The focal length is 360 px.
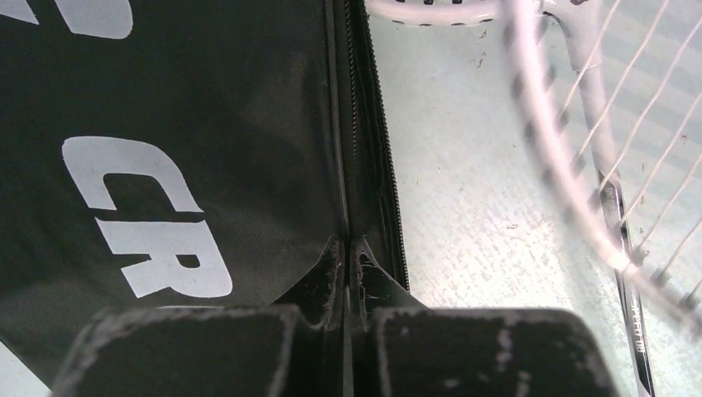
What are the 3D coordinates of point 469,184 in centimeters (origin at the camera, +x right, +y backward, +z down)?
(5.0, -15.2, -0.6)

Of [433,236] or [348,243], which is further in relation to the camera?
[433,236]

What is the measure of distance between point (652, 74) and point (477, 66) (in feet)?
0.224

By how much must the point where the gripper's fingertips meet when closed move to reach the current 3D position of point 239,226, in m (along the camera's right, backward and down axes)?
(-0.050, -0.011, -0.006)

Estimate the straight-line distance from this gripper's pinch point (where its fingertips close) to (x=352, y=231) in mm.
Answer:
7

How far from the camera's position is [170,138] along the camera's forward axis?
5.87 inches

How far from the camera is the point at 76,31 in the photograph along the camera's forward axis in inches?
5.27

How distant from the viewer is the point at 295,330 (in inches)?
1.51

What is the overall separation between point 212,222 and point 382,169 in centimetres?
8.0

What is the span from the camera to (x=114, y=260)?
16.8 cm

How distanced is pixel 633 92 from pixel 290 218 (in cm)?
14.9

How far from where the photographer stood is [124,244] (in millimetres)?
165

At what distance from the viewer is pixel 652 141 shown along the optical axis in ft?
0.476

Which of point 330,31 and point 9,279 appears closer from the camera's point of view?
point 330,31

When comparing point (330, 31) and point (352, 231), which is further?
point (352, 231)

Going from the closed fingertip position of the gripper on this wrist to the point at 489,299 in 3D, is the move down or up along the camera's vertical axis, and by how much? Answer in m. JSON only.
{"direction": "down", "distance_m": 0.031}

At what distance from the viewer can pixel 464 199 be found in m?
0.155

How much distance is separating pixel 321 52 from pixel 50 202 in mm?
138

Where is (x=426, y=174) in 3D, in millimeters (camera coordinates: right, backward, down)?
(31, -151, -11)

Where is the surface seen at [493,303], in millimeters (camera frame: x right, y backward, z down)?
(69, -172, 50)

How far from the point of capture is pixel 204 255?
0.166 m

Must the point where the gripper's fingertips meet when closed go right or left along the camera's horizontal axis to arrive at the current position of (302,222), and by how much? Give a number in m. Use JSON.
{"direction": "left", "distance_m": 0.021}

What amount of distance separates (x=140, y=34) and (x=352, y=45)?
0.081m

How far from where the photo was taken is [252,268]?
6.59 inches

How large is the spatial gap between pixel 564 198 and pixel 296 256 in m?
0.121
